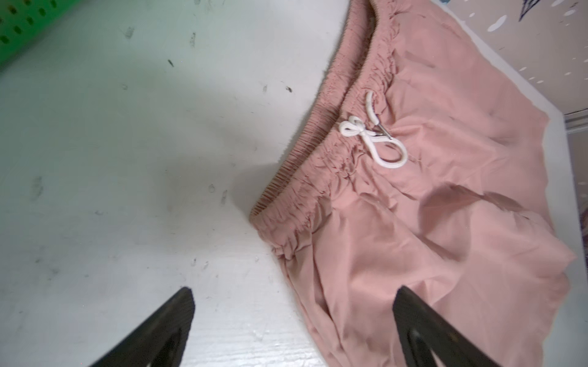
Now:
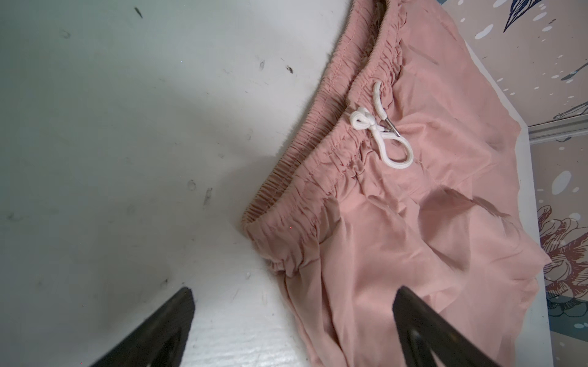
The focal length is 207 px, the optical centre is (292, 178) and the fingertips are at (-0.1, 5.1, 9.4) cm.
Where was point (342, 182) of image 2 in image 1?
[335, 182]
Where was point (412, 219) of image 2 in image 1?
[408, 214]
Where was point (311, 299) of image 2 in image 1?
[304, 276]
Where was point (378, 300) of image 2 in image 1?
[371, 284]
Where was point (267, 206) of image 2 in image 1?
[268, 202]
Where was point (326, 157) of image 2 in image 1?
[320, 161]
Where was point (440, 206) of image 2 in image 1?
[443, 202]
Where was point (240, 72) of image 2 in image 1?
[247, 96]
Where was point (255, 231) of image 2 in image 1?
[259, 222]
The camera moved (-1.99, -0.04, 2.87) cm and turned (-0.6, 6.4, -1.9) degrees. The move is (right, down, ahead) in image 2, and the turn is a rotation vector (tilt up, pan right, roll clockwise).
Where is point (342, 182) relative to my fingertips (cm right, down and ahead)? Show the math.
In image 1: (335, 182)
Lens distortion: small
Corrected for the turn = (335, 182) rotated by (0.6, -6.4, 1.9) degrees = (311, 181)
Shift in x = 311 - 342 = -31 px
Pixels from centre = 311 - 292 = 19 px
Depth = (focal length × move right - pixels from centre × move ahead) / shift = (207 × (-1.99) - 19 × 2.87) / (-31) = (-411.93 - 54.53) / (-31) = -466.46 / (-31) = 15.0 cm
Right of the camera = (x - centre x) × depth / focal length = (342 - 292) × 15.0 / 207 = 3.6 cm
Down from the camera = (y - centre y) × depth / focal length = (182 - 178) × 15.0 / 207 = 0.3 cm
From the fingertips = (right, down, depth) - fingertips = (3.6, 0.3, 15.0) - (-0.1, 5.1, 9.4) = (3.7, -4.8, 5.6) cm
If I closed now, would that point be between the fingertips? no
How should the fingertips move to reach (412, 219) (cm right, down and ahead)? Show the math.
In image 1: (408, 214)
Lens distortion: small
Corrected for the turn = (408, 214) rotated by (0.6, -6.4, 1.9) degrees = (378, 213)
Shift in x = 378 - 412 = -34 px
Pixels from centre = 378 - 292 = 86 px
Depth = (focal length × move right - pixels from centre × move ahead) / shift = (207 × (-1.99) - 86 × 2.87) / (-34) = (-411.93 - 246.82) / (-34) = -658.75 / (-34) = 19.4 cm
Right of the camera ≈ 11.3 cm
Down from the camera ≈ 3.6 cm
From the fingertips = (right, down, depth) - fingertips = (11.3, 3.6, 19.4) - (-0.1, 5.1, 9.4) = (11.4, -1.5, 10.0) cm
If I closed now, would that point be between the fingertips? no
